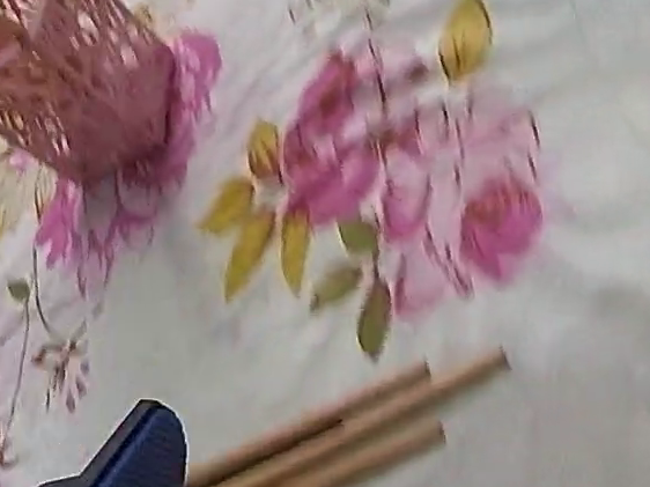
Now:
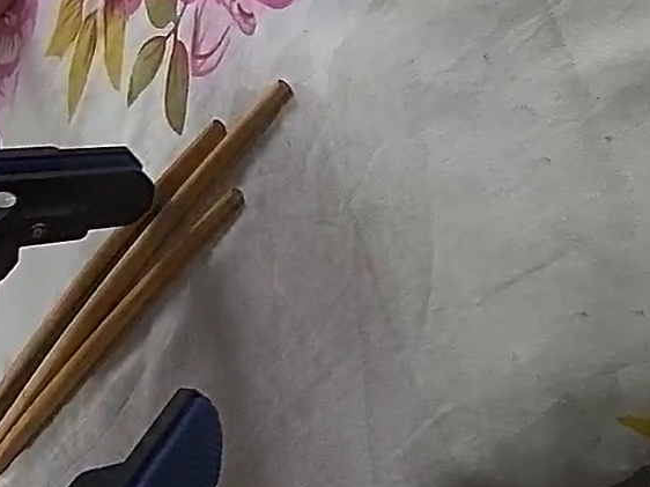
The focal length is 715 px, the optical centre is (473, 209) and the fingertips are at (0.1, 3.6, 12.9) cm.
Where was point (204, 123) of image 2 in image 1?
[407, 361]
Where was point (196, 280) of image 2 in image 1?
out of view
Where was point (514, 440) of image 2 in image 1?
out of view
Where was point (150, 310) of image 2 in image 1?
out of view
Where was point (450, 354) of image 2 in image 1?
out of view
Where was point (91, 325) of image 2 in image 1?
out of view
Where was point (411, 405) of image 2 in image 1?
out of view
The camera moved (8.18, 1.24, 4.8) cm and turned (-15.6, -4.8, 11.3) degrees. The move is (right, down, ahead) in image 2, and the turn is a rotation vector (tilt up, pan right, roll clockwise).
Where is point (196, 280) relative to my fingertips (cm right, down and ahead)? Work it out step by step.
In image 1: out of view, so can't triangulate
Estimated depth ≈ 19.7 cm
Right of the camera ≈ -8.1 cm
Down from the camera ≈ 2.1 cm
From the fingertips = (right, down, depth) - fingertips = (-8.1, 2.1, 19.7) - (0.1, 3.6, 12.9) = (-8.2, -1.5, 6.8) cm
Between the fingers? no
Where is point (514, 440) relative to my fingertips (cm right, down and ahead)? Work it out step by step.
In image 1: out of view, so can't triangulate
Estimated depth ≈ 14.5 cm
Right of the camera ≈ 0.9 cm
Down from the camera ≈ 4.9 cm
From the fingertips = (right, down, depth) - fingertips = (0.9, 4.9, 14.5) - (0.1, 3.6, 12.9) = (0.8, 1.3, 1.6) cm
Between the fingers? maybe
